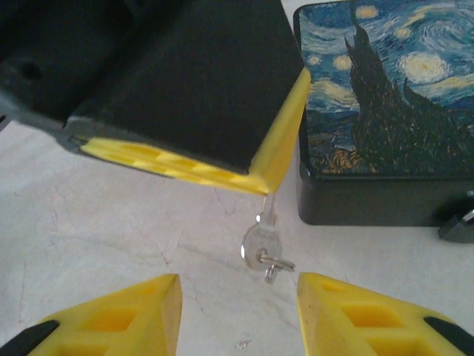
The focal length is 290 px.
> Suppose the lens faces south horizontally: is the box located at <385, 96> more to the east or west of the image centre?
West
> To move the padlock located at <461, 221> away from the middle of the image, do I slide it right or left?
Right
> Suppose the picture were reflected as in a mirror. Where would the gripper sit relative to the padlock located at <461, 221>, left or right?
Right
